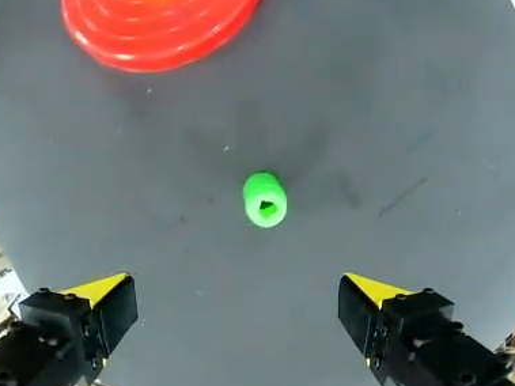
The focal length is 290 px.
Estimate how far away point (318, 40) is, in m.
0.200
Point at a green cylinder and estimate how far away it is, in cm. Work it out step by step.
Pixel: (262, 200)
Endpoints: (243, 199), (286, 199)
Apparent size = 286 - 243 = 43 px
Actual size ≈ 2.5 cm
Depth = focal length · actual size / apparent size = 290 · 2.5 / 43 = 16.9 cm
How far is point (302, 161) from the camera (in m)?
0.215
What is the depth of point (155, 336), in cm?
24.2
